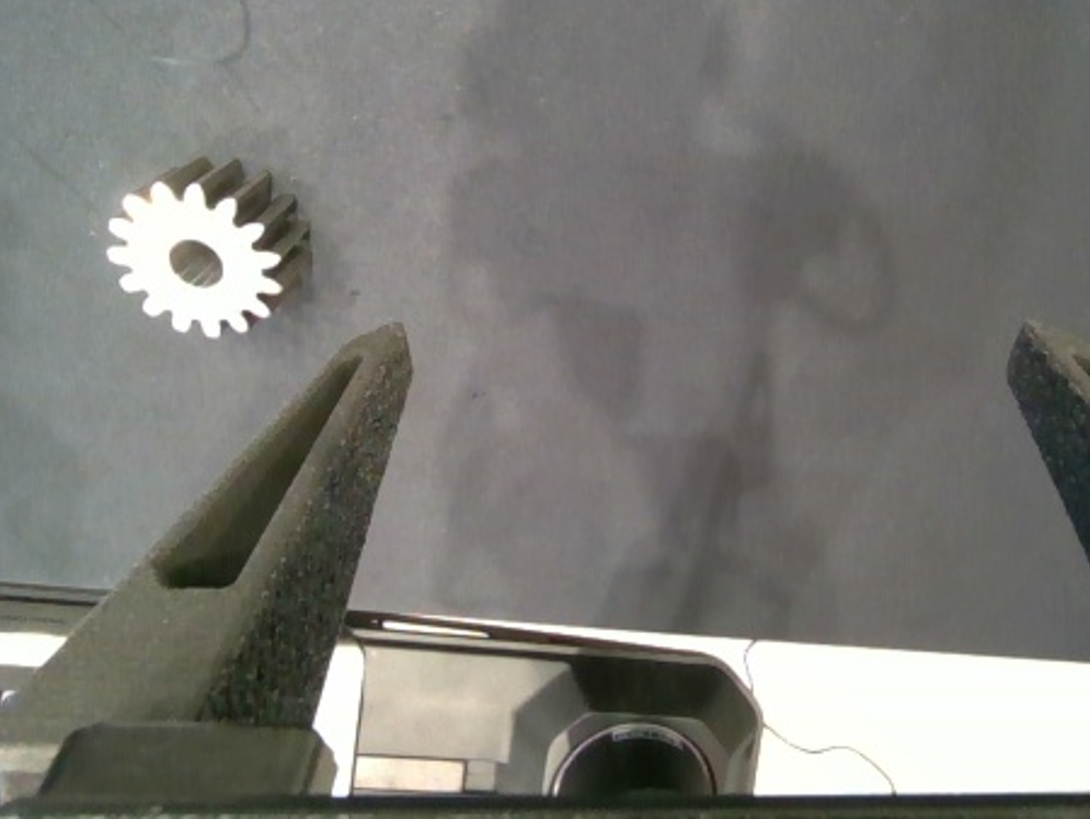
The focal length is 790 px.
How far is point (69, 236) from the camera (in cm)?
26.2
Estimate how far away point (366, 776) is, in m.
0.442
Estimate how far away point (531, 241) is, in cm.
27.2
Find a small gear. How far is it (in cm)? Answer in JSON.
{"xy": [216, 260], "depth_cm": 24.9}
